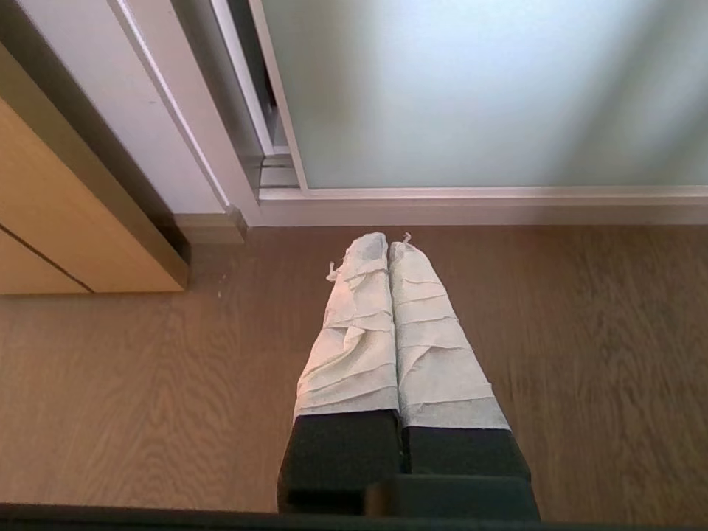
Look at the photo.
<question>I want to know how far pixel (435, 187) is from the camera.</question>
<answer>77.0 cm</answer>
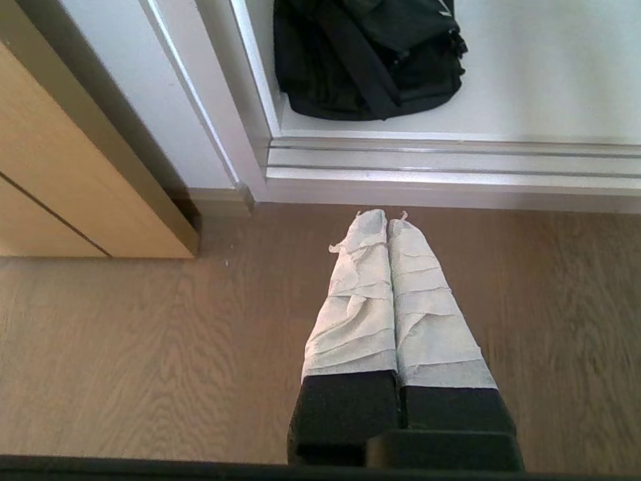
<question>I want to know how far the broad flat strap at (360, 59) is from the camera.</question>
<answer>70.7 cm</answer>
